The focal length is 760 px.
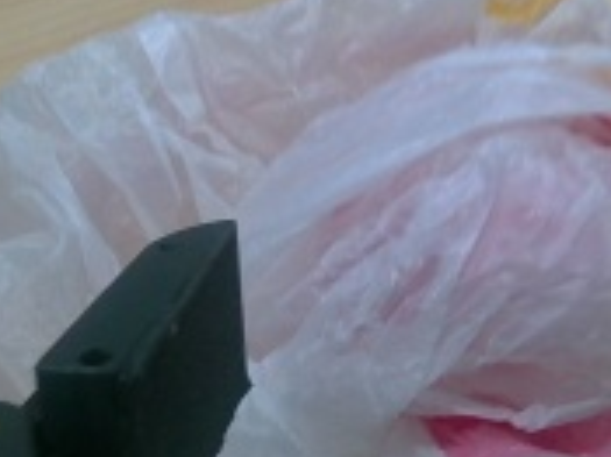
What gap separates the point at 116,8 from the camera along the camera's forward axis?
30.8 cm

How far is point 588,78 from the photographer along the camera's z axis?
125 mm

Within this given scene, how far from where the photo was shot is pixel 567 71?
0.125 metres

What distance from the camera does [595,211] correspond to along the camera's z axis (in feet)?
0.307

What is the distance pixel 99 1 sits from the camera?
1.027ft

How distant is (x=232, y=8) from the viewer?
0.299 meters

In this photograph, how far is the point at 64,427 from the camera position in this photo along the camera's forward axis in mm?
70

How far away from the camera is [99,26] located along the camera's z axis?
30.3cm
